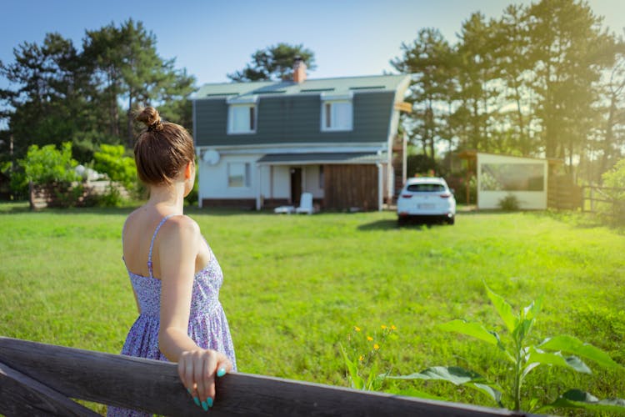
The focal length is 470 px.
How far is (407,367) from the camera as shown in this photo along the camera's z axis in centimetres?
365

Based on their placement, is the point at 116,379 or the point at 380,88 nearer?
the point at 116,379

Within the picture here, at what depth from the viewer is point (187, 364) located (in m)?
1.06

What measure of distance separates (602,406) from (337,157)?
20732 millimetres

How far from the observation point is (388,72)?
88.8 feet

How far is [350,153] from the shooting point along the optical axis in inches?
878

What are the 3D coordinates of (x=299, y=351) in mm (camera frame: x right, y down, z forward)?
(-112, 1236, 4051)

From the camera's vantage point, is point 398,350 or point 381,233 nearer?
point 398,350

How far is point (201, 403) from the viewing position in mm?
1046

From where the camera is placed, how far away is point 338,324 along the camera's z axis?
4734 millimetres

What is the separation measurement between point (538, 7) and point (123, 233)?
466 centimetres

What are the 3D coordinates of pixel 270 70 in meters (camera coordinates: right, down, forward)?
(-2.55, -8.37, 28.42)

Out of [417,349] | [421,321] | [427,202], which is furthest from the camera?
[427,202]

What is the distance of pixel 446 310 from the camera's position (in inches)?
201

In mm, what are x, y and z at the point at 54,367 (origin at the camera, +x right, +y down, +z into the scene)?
(-692, 426, 1256)

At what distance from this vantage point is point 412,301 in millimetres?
5484

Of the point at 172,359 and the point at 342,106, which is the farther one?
the point at 342,106

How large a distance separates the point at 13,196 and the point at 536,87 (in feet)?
35.7

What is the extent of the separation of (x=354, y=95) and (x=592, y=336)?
19414 millimetres

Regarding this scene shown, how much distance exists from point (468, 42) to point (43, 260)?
840 centimetres

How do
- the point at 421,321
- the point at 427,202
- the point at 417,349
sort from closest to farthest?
the point at 417,349
the point at 421,321
the point at 427,202

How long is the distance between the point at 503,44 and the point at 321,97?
16653 millimetres

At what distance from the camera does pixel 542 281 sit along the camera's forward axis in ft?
19.9
